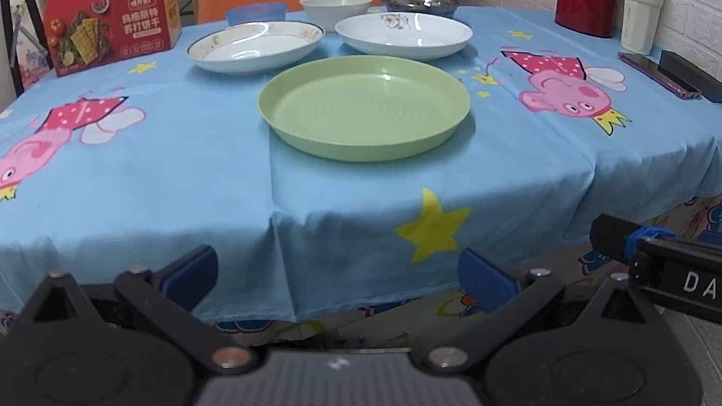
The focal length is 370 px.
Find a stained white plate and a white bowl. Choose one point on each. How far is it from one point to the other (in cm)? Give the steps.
Stained white plate: at (255, 46), depth: about 48.8 cm
White bowl: at (336, 10), depth: about 51.6 cm
Gap across the image: about 12.8 cm
Depth gap = 51.6 - 48.8 = 2.8 cm
Total distance = sqrt(gap across the image^2 + depth gap^2) = sqrt(12.8^2 + 2.8^2) = 13.1 cm
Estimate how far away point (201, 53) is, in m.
0.449
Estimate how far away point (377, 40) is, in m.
0.499
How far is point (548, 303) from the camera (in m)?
0.075
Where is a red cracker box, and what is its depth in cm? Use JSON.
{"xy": [112, 23], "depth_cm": 48.7}
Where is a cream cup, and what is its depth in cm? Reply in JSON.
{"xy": [640, 14], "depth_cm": 48.1}
